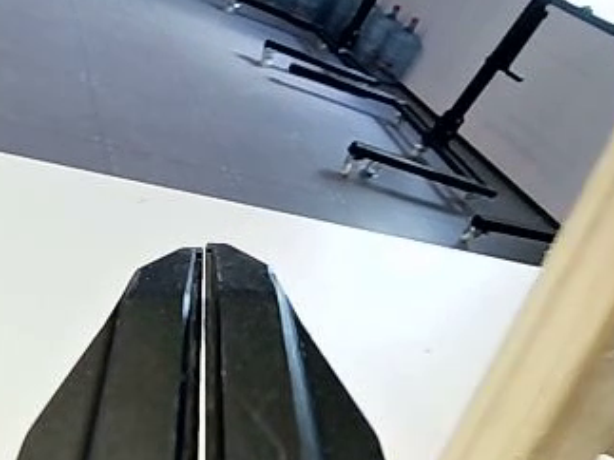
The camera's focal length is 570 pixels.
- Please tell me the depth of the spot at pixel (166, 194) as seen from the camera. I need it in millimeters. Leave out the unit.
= 390
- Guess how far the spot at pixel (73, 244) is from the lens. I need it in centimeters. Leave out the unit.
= 30.5
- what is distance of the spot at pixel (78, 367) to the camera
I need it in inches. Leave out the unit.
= 2.7
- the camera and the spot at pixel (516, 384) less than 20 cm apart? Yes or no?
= Yes.
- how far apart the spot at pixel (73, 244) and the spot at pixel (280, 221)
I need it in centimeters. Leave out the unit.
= 17.2
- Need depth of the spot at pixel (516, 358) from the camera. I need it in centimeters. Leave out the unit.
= 14.9
